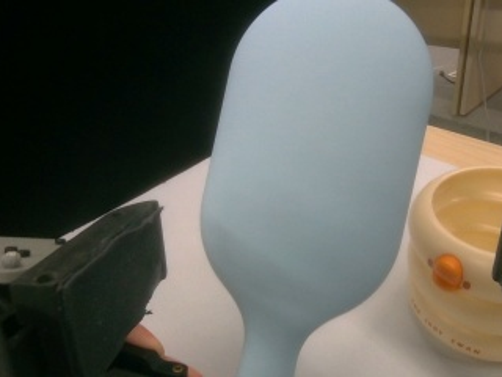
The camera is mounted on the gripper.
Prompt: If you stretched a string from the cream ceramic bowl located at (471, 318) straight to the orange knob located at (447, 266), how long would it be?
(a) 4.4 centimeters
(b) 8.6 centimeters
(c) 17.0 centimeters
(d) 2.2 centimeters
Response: (a) 4.4 centimeters

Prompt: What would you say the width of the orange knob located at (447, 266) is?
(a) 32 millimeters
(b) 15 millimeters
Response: (b) 15 millimeters

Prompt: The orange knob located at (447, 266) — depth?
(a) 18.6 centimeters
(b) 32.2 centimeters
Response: (a) 18.6 centimeters

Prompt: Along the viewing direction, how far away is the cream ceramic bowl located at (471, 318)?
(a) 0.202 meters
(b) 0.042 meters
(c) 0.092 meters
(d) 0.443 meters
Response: (a) 0.202 meters

